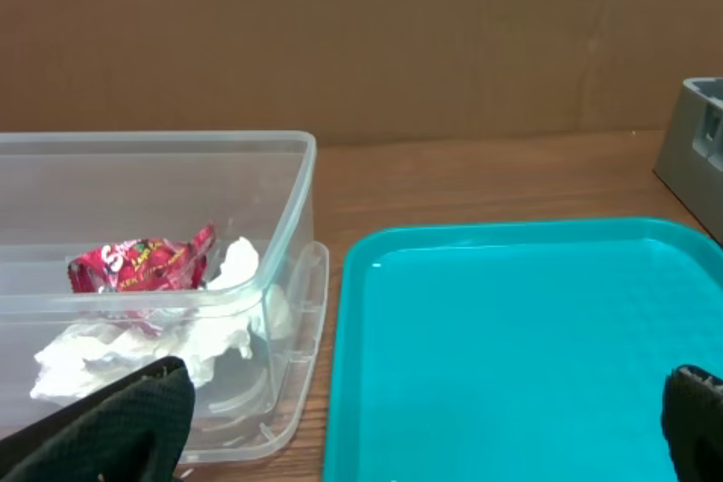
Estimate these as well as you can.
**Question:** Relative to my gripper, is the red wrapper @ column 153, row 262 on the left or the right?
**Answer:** left

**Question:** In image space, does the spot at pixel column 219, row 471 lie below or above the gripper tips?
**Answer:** below

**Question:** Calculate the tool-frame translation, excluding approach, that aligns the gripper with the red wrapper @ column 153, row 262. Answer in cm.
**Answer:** left: 16.3cm and down: 8.3cm

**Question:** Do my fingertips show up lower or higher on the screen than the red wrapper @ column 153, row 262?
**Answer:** lower

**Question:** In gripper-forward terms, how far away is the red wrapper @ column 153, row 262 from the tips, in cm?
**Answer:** 17.5cm

